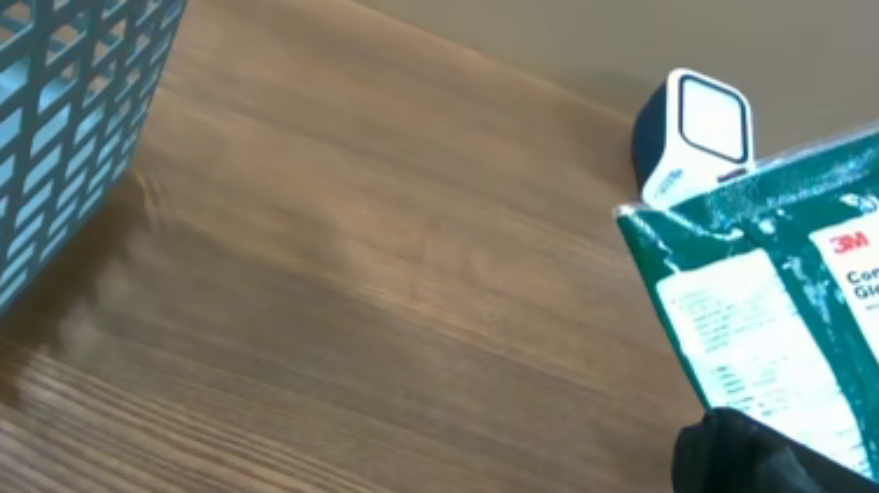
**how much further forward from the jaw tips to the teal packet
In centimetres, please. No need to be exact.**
20 cm in the pointing direction.

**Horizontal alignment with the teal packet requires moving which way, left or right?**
Right, that's it.

